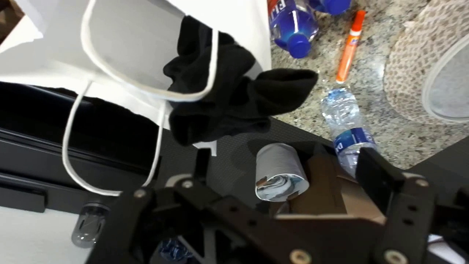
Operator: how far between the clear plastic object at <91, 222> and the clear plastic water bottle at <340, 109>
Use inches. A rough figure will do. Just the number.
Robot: 49
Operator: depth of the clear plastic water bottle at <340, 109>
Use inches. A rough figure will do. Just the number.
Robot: 20
